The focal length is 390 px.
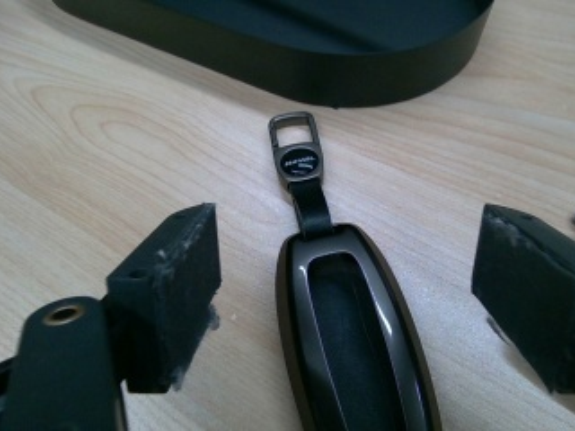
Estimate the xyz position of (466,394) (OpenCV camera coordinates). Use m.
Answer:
(0.056, 0.056, 0.118)

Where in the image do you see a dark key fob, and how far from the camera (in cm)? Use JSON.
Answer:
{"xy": [353, 338], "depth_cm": 11.5}

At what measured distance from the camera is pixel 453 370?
0.122 m

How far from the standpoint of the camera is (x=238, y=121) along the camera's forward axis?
188 mm

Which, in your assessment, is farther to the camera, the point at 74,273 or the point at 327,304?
the point at 74,273

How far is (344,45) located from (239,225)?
0.391ft

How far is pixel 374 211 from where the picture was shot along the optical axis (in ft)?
0.513

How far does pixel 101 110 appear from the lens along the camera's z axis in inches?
7.84

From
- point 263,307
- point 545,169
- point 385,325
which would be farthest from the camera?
point 545,169

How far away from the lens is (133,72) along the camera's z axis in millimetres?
212

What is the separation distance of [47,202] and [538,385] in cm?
19.8

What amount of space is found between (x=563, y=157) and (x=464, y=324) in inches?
3.67

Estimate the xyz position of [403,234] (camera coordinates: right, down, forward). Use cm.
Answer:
(4.5, 0.7, 15.0)

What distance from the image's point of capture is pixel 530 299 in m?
0.075

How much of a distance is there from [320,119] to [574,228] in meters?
0.116

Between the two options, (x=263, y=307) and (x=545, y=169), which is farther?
(x=545, y=169)

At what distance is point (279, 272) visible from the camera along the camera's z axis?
132 millimetres

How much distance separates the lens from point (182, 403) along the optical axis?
12.5 cm
